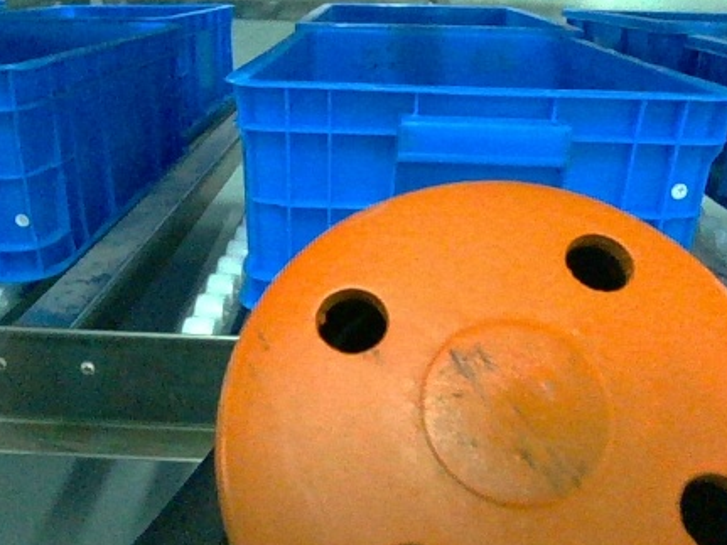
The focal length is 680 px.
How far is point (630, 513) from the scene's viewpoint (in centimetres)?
6.7

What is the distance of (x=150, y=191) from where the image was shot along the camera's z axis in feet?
2.188

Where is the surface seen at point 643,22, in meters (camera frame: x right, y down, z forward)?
(0.366, -0.327, 0.875)

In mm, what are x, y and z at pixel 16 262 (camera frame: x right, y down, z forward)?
(-261, -8, 504)

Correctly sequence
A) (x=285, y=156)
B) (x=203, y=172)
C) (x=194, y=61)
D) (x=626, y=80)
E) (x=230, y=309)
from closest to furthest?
1. (x=285, y=156)
2. (x=230, y=309)
3. (x=626, y=80)
4. (x=203, y=172)
5. (x=194, y=61)

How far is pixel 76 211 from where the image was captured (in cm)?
55.3

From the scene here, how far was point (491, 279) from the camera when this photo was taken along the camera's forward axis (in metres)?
0.080

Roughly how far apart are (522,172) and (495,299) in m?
0.365

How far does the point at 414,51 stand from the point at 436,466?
0.784 meters

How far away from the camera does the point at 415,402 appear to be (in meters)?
0.073

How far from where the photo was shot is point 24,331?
419mm

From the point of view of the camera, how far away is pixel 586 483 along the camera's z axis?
6.9 centimetres

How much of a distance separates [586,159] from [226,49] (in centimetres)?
90.5

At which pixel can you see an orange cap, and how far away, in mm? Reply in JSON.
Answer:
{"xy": [515, 415], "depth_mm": 71}

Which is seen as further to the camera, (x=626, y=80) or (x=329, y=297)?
(x=626, y=80)

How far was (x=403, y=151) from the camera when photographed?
1.346 feet

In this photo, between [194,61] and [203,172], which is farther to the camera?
[194,61]

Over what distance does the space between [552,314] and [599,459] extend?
1.6 cm
